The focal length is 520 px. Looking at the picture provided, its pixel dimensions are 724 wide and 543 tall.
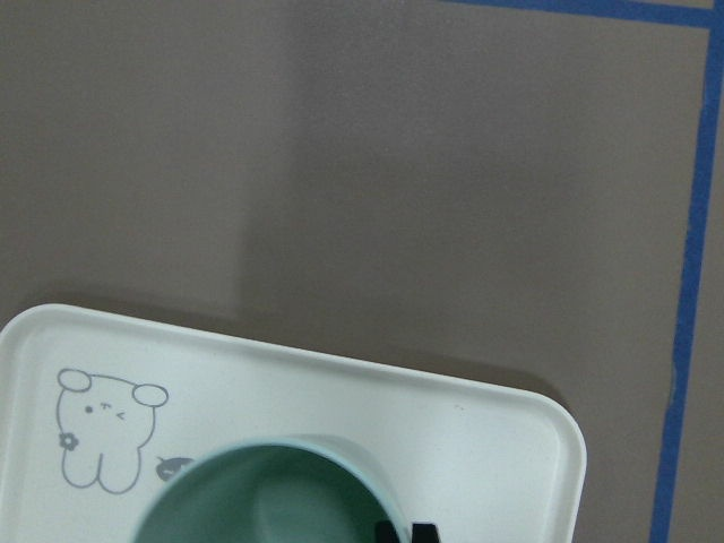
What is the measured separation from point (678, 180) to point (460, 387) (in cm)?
15.8

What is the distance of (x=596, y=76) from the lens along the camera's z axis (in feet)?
0.893

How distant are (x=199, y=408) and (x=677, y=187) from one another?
278 millimetres

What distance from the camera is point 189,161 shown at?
0.910ft

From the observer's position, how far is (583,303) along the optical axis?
277mm

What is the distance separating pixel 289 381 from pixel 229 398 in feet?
0.109

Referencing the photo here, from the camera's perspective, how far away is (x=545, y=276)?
277mm

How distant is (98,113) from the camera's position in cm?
27.7

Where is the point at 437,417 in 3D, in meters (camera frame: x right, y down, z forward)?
(0.039, 0.078, 0.275)

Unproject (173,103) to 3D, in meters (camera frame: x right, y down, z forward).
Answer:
(-0.100, -0.088, 0.276)

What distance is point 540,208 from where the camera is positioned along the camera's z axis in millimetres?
276

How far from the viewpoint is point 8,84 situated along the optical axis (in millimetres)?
277

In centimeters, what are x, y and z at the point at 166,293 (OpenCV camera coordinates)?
(-10.5, 1.3, 28.0)

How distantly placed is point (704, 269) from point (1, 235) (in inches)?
14.78

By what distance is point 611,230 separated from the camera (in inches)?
10.84

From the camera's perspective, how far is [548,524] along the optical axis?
274 millimetres

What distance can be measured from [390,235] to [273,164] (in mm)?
73

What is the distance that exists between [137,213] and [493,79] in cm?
20.1
